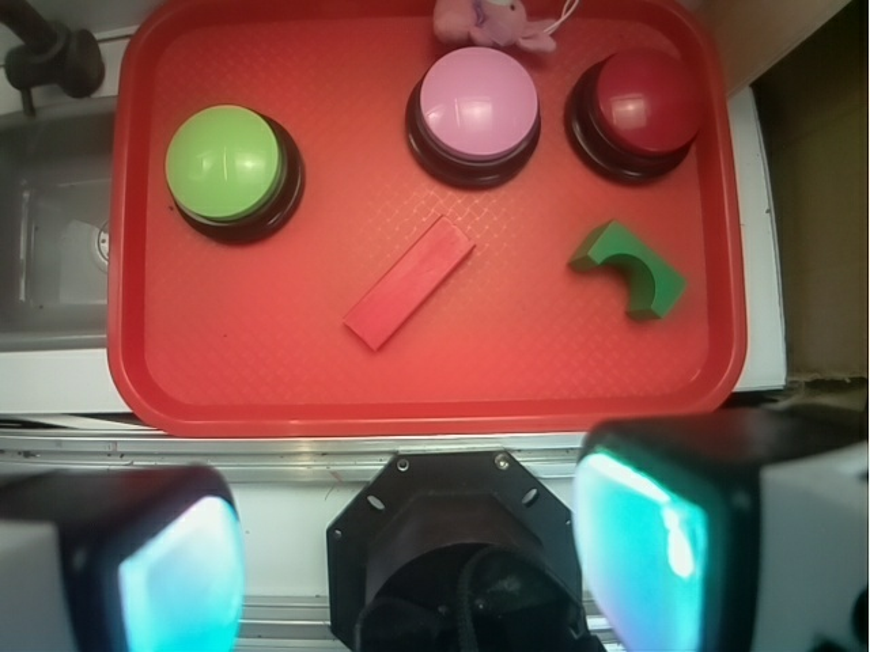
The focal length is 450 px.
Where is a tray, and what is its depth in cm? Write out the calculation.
Location: (150, 379)
Opposite edges: (112, 218), (737, 218)
Size in the image = 737 - 112 = 625 px
True size ≈ 41.1 cm
Depth = focal length · true size / size in the image = 450 · 41.1 / 625 = 29.6 cm
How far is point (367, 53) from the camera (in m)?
0.297
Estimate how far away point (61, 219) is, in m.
0.286
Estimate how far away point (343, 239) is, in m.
0.290
